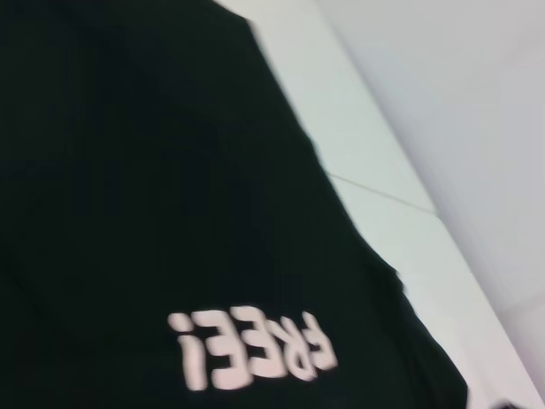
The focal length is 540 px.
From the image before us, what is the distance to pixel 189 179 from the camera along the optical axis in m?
0.43

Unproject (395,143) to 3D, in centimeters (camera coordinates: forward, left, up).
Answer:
(102.9, -23.3, 11.5)

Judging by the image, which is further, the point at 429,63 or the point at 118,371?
the point at 429,63

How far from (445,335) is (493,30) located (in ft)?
1.84

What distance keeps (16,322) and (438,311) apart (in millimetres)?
572

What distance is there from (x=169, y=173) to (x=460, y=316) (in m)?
0.53

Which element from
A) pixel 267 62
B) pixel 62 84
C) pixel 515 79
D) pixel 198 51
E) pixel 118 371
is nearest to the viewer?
pixel 118 371

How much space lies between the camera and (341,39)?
1.12m

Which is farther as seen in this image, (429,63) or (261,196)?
(429,63)

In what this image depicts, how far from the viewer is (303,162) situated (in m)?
0.63

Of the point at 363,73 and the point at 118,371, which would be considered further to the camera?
the point at 363,73

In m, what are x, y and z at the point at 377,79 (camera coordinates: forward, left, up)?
(1.073, -0.207, 0.248)

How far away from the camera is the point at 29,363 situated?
249 millimetres

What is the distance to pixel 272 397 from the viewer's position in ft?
1.20

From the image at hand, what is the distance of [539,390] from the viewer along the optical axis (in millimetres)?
894

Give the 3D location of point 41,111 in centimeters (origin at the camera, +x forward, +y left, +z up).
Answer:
(34.9, 14.9, 6.0)

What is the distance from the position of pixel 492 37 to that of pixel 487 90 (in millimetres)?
91

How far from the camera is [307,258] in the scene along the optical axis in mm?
509

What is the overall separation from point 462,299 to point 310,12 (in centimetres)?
63.6

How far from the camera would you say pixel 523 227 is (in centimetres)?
91.7

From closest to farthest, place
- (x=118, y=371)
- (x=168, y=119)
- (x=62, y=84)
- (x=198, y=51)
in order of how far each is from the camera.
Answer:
(x=118, y=371), (x=62, y=84), (x=168, y=119), (x=198, y=51)

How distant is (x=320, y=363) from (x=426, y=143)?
67.8cm

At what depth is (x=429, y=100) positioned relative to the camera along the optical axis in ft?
3.32
